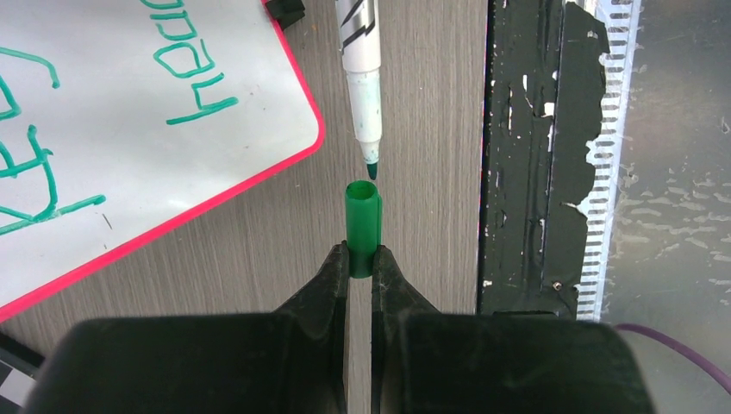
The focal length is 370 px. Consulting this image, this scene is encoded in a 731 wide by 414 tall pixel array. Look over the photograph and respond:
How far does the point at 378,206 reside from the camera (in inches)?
4.92

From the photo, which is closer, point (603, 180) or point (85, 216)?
point (85, 216)

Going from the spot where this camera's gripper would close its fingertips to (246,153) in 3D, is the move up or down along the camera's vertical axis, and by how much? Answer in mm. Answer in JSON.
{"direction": "up", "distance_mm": 57}

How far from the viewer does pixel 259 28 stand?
0.933 feet

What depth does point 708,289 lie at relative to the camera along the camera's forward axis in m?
0.39

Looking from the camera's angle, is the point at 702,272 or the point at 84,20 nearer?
the point at 84,20

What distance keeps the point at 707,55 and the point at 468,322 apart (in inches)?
17.48

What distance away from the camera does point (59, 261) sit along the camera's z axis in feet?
0.59

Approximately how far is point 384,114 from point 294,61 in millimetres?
90

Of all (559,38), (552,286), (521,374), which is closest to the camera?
(521,374)

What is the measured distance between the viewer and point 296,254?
37.0cm

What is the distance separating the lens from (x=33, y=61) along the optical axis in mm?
183

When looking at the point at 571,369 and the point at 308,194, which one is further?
the point at 308,194

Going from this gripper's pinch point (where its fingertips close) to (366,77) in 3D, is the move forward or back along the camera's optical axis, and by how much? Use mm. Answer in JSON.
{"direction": "back", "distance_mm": 56}

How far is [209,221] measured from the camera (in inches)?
14.14

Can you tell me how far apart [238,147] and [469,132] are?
206mm

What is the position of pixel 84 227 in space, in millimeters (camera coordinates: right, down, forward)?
(-143, 9, 188)

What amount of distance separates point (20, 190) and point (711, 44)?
1.683 feet

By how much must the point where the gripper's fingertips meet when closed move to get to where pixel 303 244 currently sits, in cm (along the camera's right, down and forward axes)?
(-5.9, 1.7, 21.8)

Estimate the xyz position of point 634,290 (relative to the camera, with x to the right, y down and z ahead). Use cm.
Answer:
(28.1, 8.5, 38.5)

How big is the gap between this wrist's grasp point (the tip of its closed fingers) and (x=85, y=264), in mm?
144

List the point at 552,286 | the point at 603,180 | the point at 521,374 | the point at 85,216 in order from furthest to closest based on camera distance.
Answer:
the point at 552,286
the point at 603,180
the point at 85,216
the point at 521,374

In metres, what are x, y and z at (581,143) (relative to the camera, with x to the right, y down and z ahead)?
(0.203, -0.061, 0.346)

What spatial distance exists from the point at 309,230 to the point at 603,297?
31.4 cm

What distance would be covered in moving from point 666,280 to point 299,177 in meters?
0.39

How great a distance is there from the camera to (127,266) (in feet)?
1.21

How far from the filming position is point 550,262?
375 mm
